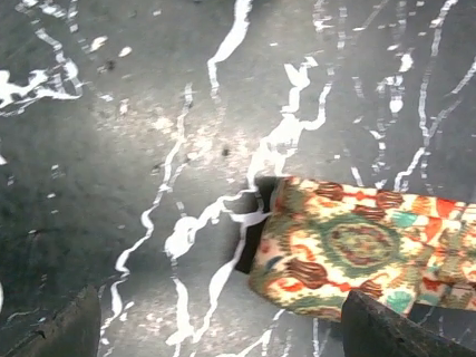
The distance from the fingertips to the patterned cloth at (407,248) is 10.5cm.
